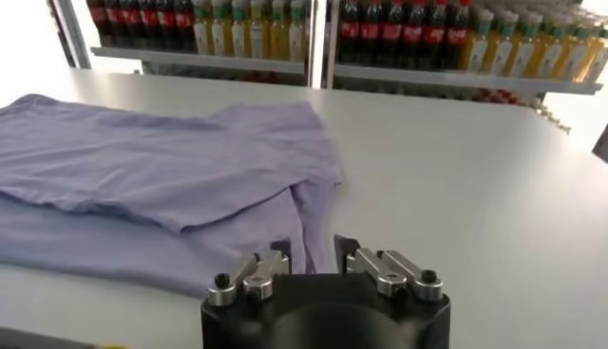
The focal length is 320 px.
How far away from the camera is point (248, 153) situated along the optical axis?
428 millimetres

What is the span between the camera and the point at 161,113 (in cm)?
54.5

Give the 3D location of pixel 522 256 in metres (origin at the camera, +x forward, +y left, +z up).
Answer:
(0.296, -0.203, -0.074)

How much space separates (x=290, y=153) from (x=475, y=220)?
0.239 metres

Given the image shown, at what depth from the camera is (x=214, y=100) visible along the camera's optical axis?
23.78 inches

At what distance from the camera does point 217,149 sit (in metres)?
0.432

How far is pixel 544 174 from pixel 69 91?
32.79 inches

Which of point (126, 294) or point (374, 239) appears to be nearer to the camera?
point (126, 294)

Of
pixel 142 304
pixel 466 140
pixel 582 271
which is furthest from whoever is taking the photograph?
pixel 466 140

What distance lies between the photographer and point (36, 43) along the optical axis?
2010 millimetres

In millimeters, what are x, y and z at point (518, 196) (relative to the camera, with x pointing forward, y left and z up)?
(376, -253, -22)

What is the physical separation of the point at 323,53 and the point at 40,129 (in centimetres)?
80.1

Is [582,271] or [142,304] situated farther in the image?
[582,271]

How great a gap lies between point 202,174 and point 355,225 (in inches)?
7.40

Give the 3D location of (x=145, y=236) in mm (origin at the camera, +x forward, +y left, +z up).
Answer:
(298, 154, -55)

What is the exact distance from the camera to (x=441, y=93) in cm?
131.8

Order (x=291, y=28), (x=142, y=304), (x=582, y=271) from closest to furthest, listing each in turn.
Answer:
(x=142, y=304)
(x=582, y=271)
(x=291, y=28)

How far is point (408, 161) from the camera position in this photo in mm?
436

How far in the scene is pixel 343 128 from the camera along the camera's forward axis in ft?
1.700

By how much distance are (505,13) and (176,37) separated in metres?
1.151

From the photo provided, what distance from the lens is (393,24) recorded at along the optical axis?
1038 mm

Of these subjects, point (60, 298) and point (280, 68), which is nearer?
point (60, 298)

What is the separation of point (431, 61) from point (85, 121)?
102.1cm
